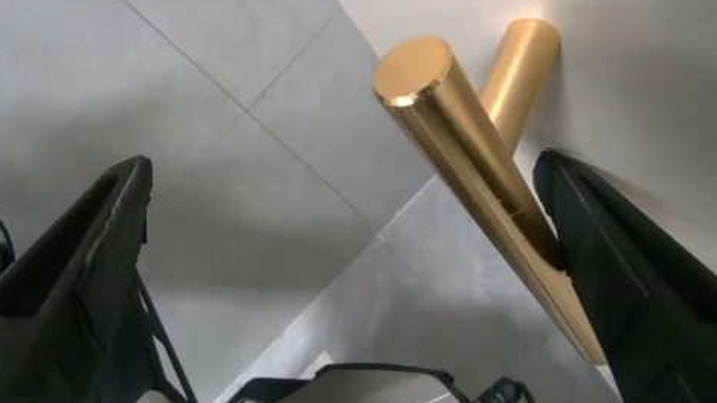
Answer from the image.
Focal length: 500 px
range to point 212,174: 64.2 cm.
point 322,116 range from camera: 66.0 cm.
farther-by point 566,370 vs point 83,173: 14.6 cm.
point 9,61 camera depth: 44.9 cm.
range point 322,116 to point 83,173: 30.5 cm.
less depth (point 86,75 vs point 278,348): Point 86,75.
